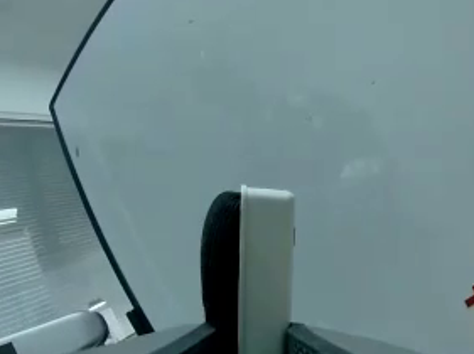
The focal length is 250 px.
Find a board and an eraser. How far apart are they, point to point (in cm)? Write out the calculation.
Board: at (422, 53), depth ≈ 19.9 cm
Eraser: at (265, 272), depth ≈ 10.3 cm
Gap in the image plane ≈ 23.9 cm
Depth gap = 19.9 - 10.3 = 9.6 cm
Straight-line distance = √(gap in the image plane² + depth gap²) = √(23.9² + 9.6²) = 25.8 cm
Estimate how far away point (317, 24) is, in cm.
24.0
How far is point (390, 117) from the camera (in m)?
0.22
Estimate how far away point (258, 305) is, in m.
0.10
